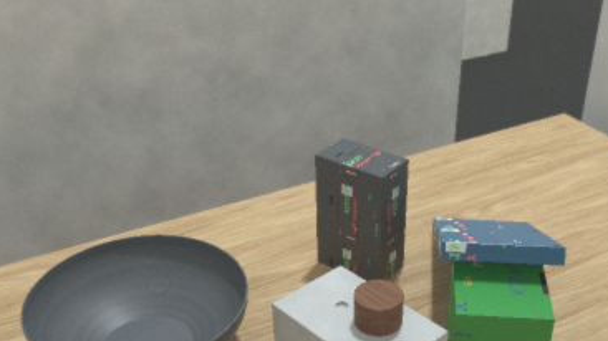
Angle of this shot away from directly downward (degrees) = 62 degrees
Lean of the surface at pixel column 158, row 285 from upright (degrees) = 54 degrees
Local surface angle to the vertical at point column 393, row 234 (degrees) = 0 degrees
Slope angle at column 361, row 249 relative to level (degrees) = 90 degrees
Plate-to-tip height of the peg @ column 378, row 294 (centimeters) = 2.3 cm
